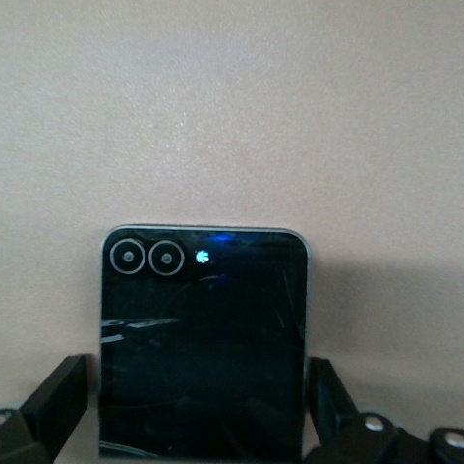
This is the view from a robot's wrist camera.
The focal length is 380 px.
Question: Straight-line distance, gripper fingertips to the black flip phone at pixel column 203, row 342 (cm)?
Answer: 3.7 centimetres.

